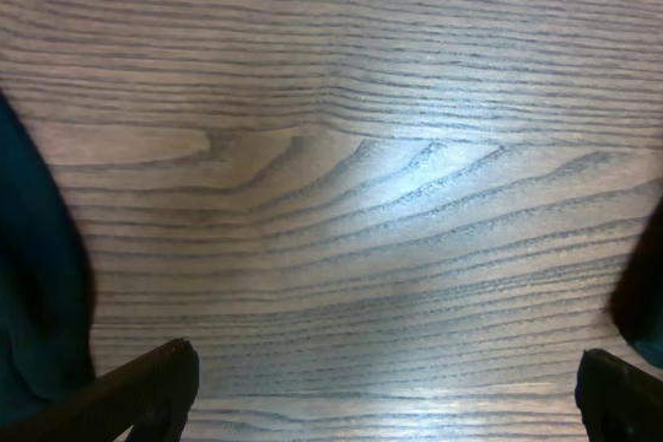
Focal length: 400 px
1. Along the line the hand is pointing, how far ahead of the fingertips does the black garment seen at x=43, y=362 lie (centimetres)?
roughly 4.1 cm
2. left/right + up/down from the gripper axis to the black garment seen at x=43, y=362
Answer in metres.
0.132 m to the left, 0.043 m down
